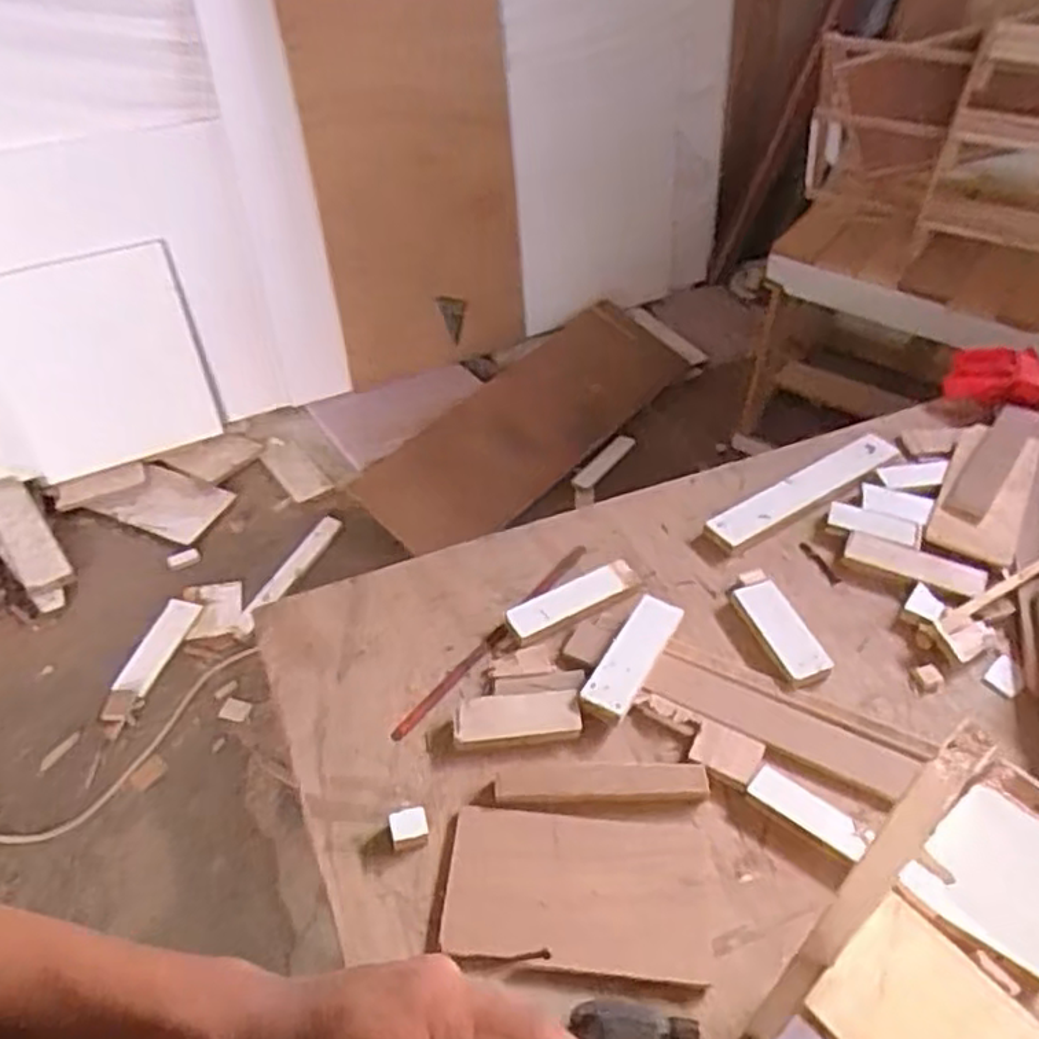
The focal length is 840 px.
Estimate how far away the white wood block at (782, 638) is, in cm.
86.6
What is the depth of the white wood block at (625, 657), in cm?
83.1
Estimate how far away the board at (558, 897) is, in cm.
68.8
